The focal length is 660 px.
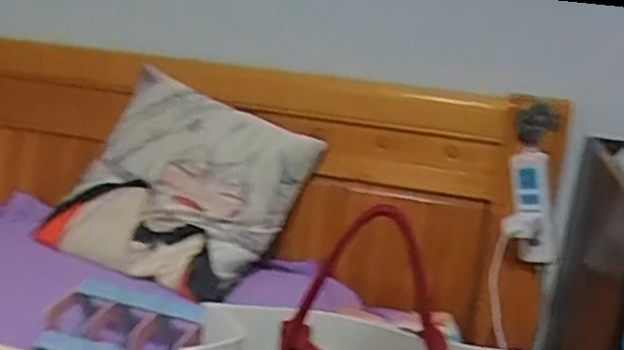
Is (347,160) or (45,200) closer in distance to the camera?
(347,160)

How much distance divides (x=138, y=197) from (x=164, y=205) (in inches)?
1.79

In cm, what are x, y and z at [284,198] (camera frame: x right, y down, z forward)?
(-4.8, 4.2, 114.9)

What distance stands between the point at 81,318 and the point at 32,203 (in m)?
0.493

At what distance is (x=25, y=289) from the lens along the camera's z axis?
51.17 inches

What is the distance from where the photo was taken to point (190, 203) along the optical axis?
3.660ft

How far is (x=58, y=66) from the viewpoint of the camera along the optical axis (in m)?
1.300

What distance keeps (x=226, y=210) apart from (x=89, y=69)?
0.410 meters

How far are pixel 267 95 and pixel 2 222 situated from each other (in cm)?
57.7

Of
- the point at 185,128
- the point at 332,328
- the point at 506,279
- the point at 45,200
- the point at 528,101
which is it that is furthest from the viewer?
the point at 45,200

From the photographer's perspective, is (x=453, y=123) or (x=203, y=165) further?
(x=203, y=165)

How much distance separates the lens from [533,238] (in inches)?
38.51

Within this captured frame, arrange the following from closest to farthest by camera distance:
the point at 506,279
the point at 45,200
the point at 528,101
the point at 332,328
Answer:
the point at 332,328, the point at 528,101, the point at 506,279, the point at 45,200

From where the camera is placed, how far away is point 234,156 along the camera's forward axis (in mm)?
1133

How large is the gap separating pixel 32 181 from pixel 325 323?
0.840m

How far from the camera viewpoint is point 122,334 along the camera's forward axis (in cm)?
92.6

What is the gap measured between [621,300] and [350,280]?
0.449 m

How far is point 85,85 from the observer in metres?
1.285

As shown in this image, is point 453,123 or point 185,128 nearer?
point 453,123

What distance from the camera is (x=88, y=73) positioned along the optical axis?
126.4cm

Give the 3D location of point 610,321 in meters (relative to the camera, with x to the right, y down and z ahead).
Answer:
(0.496, 0.244, 1.095)

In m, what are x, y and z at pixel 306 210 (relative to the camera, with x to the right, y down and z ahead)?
(-0.010, 0.066, 1.237)

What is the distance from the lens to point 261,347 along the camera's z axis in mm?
673
